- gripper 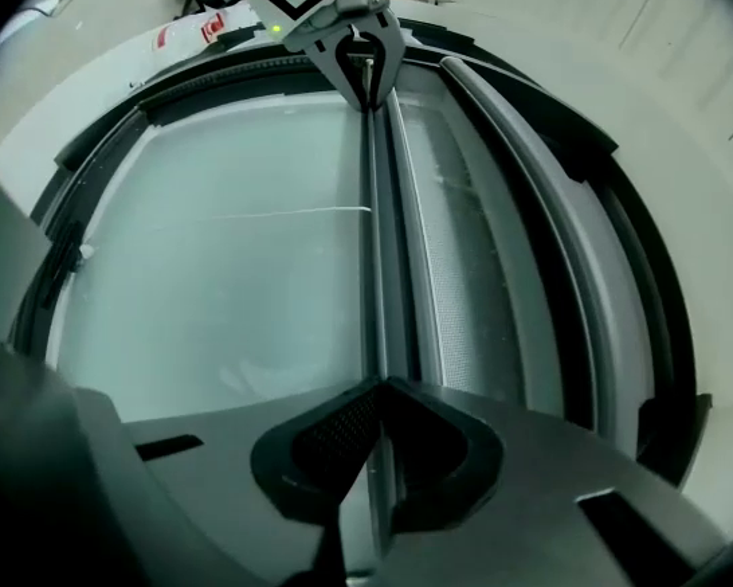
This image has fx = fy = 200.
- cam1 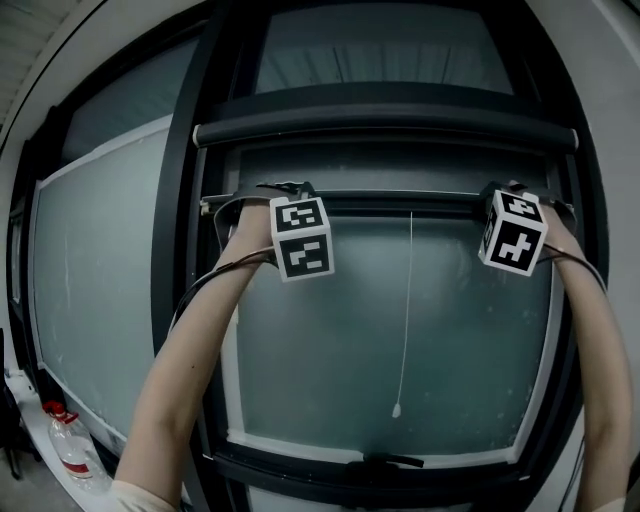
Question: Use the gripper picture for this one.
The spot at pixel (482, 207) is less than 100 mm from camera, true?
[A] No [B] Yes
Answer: [A]

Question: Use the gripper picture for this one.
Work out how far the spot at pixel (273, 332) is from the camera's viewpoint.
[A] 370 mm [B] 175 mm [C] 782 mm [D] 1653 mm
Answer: [B]

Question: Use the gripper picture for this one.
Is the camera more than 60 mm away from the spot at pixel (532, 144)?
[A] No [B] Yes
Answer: [B]

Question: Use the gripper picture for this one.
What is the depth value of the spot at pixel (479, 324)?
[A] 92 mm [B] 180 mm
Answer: [B]

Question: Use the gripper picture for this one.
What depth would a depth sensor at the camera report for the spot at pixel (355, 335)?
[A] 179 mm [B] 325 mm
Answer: [A]

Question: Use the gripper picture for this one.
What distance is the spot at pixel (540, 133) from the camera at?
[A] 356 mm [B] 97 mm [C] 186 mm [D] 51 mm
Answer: [A]

